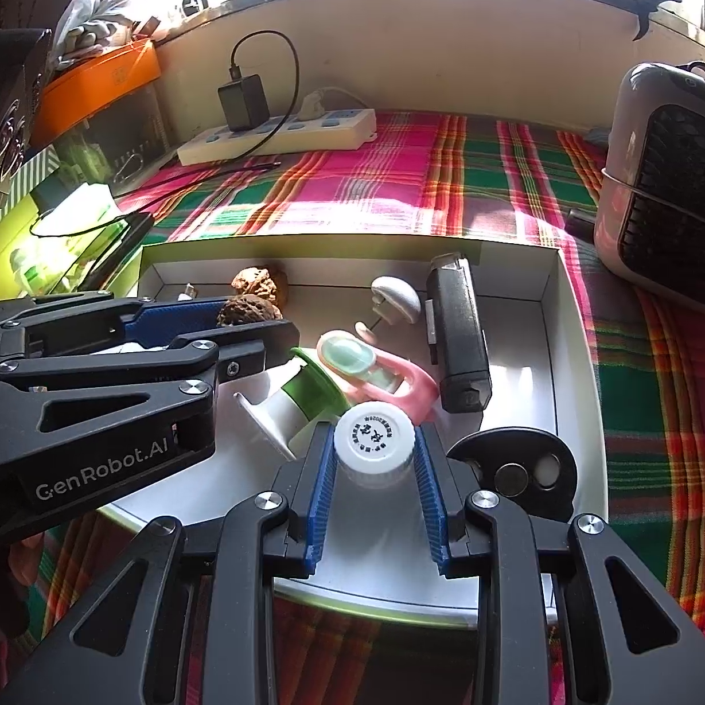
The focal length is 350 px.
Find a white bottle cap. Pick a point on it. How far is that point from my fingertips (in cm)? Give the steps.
Where the fingertips would meet: at (374, 441), depth ≈ 12.9 cm
White bottle cap: at (375, 436), depth ≈ 11.3 cm
Ahead = object depth - fingertip depth = 11.3 - 12.9 = -1.6 cm
Right of the fingertips ≈ 0.0 cm
Down from the fingertips ≈ -0.6 cm
Straight-line distance = √(ahead² + right² + down²) = √((-1.6)² + 0.0² + (-0.6)²) = 1.7 cm
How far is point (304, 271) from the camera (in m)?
0.183
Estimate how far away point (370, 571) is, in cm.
10.4
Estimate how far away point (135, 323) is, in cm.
11.9
